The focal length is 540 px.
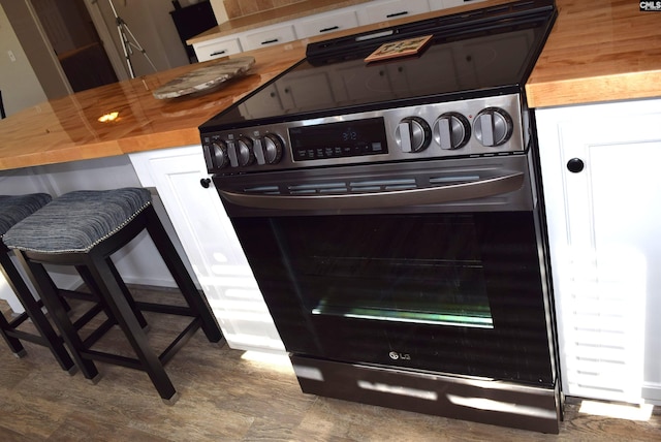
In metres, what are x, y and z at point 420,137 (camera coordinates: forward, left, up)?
(1.12, -0.19, 0.17)

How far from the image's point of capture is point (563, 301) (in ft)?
4.36

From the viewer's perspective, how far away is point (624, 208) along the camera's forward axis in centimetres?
115

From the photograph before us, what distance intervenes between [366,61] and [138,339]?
1.20 metres

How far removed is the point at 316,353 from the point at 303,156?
2.35ft

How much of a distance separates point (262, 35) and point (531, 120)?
2731 millimetres

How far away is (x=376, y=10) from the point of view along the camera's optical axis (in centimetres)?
317

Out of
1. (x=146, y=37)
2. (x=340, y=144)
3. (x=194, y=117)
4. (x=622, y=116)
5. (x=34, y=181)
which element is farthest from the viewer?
(x=146, y=37)

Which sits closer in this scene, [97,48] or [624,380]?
[624,380]

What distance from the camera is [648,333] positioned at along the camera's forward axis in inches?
50.8

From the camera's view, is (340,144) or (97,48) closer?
(340,144)

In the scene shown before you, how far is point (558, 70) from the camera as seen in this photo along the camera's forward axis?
1069 mm

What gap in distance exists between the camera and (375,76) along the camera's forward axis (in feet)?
4.44

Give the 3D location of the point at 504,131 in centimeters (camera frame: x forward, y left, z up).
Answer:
(105, -34, 17)

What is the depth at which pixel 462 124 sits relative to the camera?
108 centimetres

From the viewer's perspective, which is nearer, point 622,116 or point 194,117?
point 622,116

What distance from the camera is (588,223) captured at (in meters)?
1.20

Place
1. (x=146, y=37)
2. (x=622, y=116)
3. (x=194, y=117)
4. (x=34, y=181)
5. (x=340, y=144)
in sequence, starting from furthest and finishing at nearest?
(x=146, y=37) > (x=34, y=181) > (x=194, y=117) > (x=340, y=144) > (x=622, y=116)

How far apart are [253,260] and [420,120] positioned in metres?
0.71

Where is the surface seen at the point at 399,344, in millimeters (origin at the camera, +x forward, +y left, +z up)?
(1520, -194, -349)

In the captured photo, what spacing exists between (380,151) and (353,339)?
65cm

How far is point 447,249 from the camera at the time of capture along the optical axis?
1.29 meters

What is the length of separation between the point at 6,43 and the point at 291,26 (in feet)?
11.2
